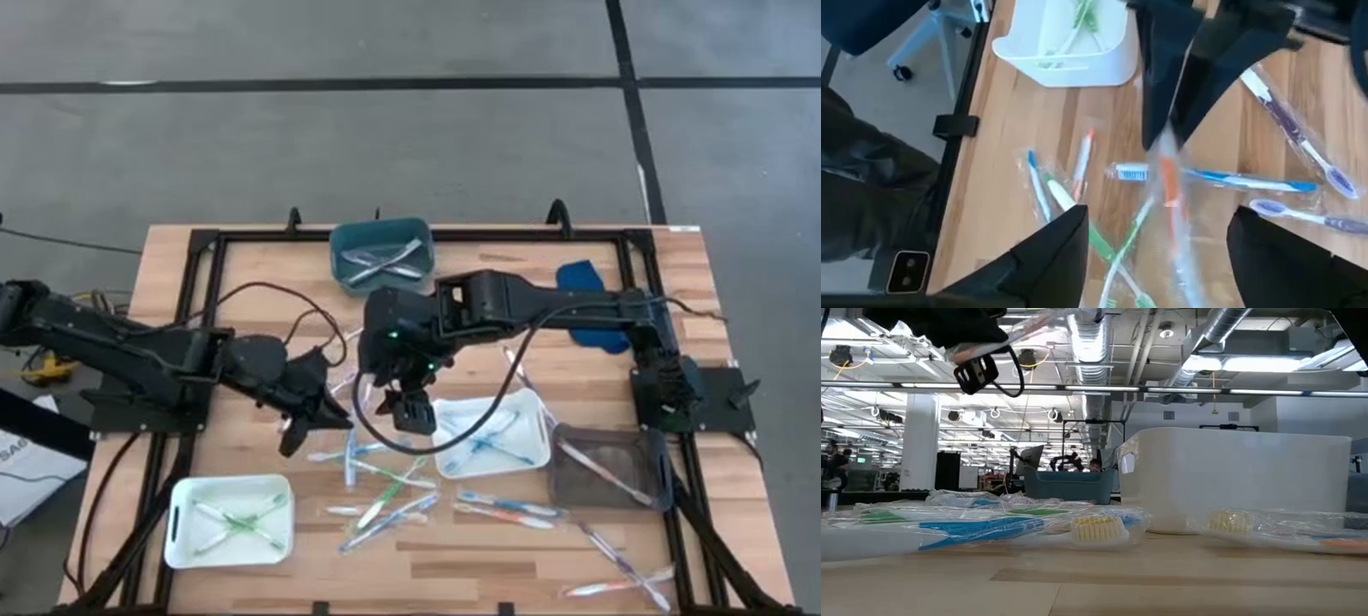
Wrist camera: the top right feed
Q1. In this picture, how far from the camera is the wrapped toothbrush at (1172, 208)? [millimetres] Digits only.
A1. 153

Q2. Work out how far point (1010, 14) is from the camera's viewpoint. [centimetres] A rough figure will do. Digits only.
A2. 49

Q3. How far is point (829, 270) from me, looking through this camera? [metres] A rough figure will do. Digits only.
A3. 1.47

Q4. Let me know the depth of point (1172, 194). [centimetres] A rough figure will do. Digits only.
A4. 15

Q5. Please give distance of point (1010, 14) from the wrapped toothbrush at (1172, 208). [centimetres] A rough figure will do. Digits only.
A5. 41

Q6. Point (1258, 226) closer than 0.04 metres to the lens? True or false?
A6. false

